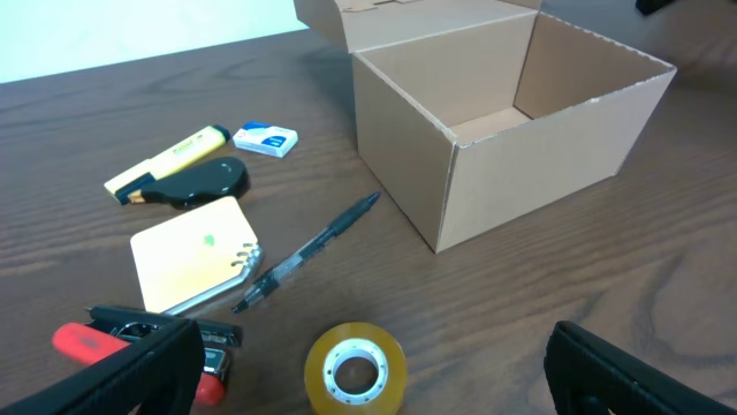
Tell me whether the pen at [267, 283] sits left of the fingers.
yes
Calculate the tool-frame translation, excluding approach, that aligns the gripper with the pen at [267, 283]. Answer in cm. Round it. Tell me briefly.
Move 7 cm left and 8 cm down.
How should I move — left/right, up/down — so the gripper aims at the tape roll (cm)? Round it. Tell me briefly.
Slide 1 cm left and 9 cm down.
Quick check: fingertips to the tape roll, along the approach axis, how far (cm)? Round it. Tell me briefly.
Estimated 9 cm.
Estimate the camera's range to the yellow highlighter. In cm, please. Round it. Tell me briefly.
Somewhere near 33 cm.
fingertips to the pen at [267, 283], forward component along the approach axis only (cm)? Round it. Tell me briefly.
13 cm in the pointing direction.
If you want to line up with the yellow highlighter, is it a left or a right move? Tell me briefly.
Pretty sure it's left.
